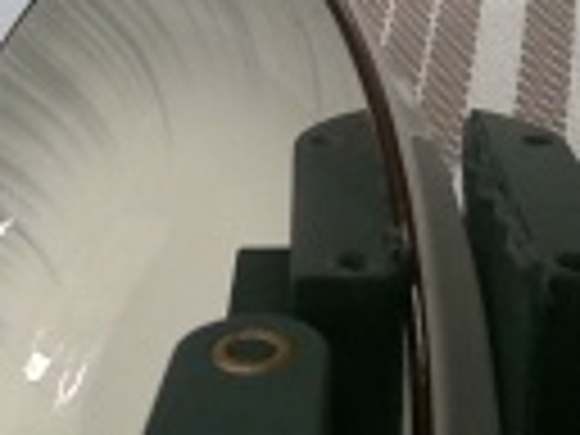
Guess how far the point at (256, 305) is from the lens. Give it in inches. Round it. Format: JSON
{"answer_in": 3}
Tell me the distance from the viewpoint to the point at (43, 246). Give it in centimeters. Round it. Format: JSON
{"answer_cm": 21}
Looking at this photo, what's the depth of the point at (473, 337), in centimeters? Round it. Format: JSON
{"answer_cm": 9}
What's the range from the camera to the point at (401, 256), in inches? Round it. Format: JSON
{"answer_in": 3}
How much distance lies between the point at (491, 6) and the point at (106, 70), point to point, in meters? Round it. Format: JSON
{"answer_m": 0.09}
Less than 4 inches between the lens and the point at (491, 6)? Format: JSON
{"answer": false}
